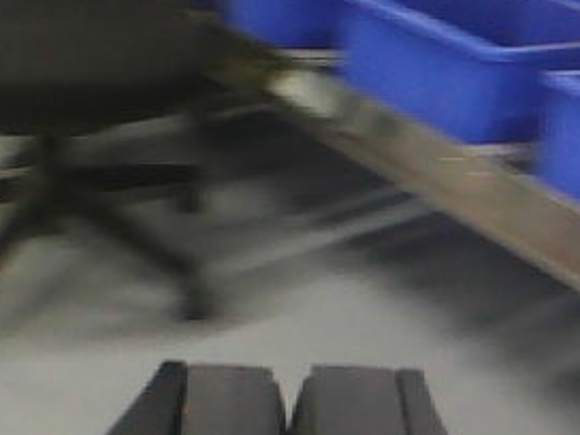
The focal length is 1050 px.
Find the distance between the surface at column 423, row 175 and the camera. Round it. 1.56m
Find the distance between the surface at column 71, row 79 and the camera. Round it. 1.53m
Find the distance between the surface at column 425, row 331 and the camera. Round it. 1.86m
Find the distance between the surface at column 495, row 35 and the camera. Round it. 1.84m
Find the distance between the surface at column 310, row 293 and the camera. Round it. 1.94m
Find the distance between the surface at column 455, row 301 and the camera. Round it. 1.98m
